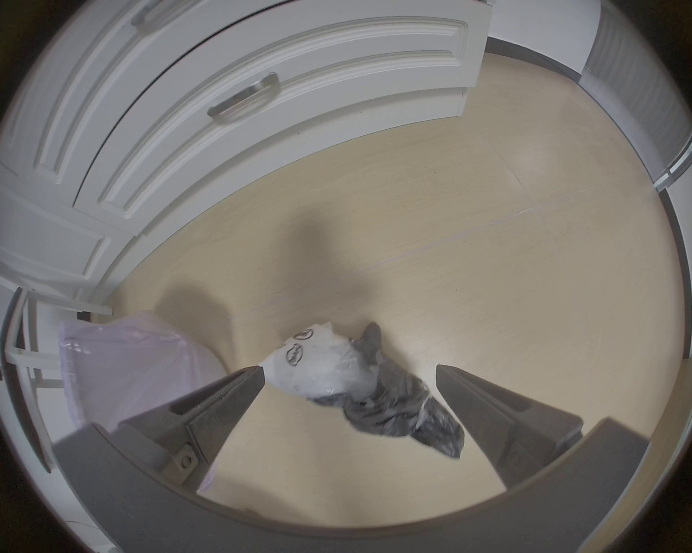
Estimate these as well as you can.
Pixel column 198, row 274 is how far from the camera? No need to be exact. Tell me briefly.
The depth is 32 centimeters.
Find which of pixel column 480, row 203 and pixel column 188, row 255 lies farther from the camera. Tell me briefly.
It's pixel column 188, row 255.
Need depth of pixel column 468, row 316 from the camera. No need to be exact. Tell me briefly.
22 centimeters or so.
